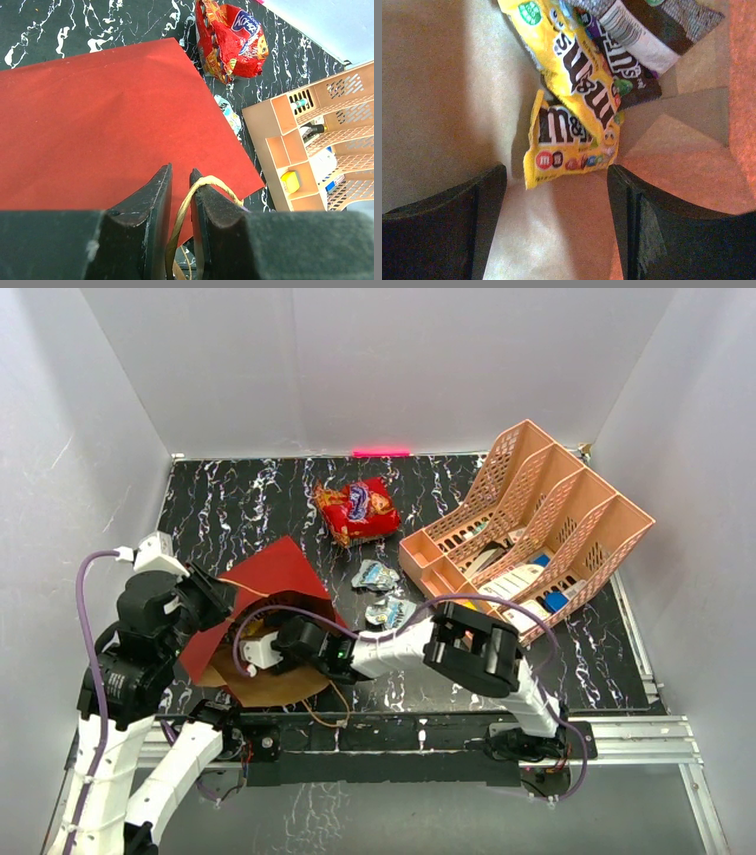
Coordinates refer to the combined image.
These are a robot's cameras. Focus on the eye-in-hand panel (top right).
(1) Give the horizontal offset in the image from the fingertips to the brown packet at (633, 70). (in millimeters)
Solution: 61 millimeters to the right
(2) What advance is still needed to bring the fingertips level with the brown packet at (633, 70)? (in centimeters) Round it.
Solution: 8 centimeters
